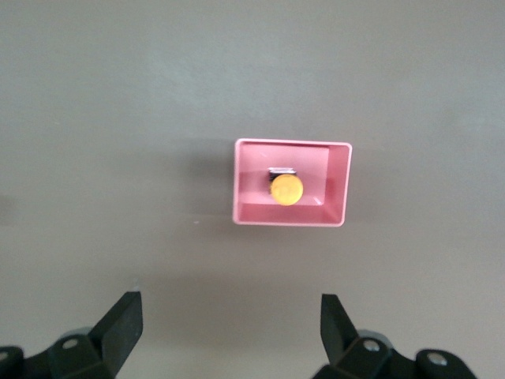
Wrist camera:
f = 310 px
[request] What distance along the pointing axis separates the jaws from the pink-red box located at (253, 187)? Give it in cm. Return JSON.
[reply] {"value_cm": 29.7}
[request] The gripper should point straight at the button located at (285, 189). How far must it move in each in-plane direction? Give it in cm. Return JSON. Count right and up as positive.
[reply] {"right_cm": 5.1, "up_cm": 3.7}
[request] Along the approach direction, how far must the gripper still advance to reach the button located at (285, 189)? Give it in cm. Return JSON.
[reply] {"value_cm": 21.7}
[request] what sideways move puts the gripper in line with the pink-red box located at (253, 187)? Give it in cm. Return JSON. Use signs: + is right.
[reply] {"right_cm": 1.2}
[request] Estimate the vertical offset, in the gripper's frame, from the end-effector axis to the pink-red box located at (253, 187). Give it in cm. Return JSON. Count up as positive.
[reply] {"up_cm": 3.0}
